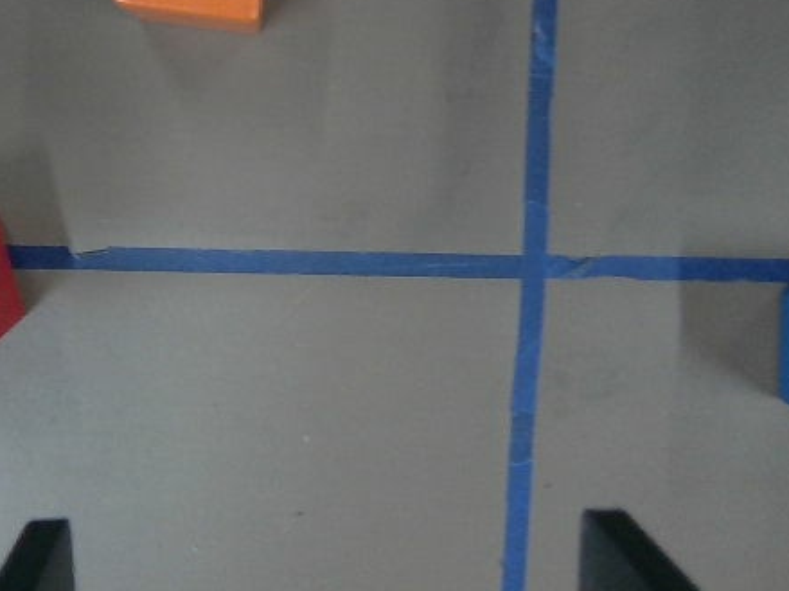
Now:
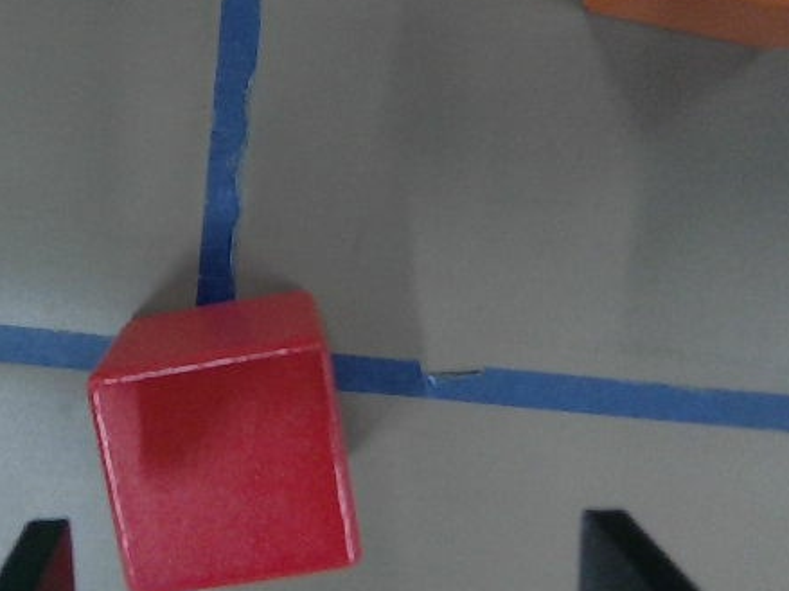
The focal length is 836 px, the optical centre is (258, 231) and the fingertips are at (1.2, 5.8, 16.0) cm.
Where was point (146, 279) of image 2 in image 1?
out of view
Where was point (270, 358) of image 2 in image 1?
out of view
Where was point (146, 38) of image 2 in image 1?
out of view
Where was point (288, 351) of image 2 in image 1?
out of view
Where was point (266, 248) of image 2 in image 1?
out of view
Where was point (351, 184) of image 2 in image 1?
[12, 137]
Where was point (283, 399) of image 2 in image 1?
out of view
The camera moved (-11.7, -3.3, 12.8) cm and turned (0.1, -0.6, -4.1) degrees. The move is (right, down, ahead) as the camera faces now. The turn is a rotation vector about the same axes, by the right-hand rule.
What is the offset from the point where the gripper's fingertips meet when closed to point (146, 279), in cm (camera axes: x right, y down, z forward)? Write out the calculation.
Match in image 1: out of view, so can't triangulate
Estimated depth ≈ 21.4 cm
Right of the camera = (x − centre x) × depth ÷ focal length = (146 − 258) × 21.4 ÷ 836 = -2.9 cm
Down from the camera = (y − centre y) × depth ÷ focal length = (279 − 231) × 21.4 ÷ 836 = 1.2 cm
Offset = (right, down, depth) − fingertips = (-2.9, 1.2, 21.4) − (1.2, 5.8, 16.0) = (-4.1, -4.6, 5.4) cm
Between the fingers? no
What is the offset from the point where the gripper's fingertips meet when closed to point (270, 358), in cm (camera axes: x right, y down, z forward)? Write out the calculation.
Match in image 1: out of view, so can't triangulate
Estimated depth ≈ 16.6 cm
Right of the camera = (x − centre x) × depth ÷ focal length = (270 − 258) × 16.6 ÷ 836 = 0.2 cm
Down from the camera = (y − centre y) × depth ÷ focal length = (358 − 231) × 16.6 ÷ 836 = 2.5 cm
Offset = (right, down, depth) − fingertips = (0.2, 2.5, 16.6) − (1.2, 5.8, 16.0) = (-1.0, -3.3, 0.6) cm
Between the fingers? no
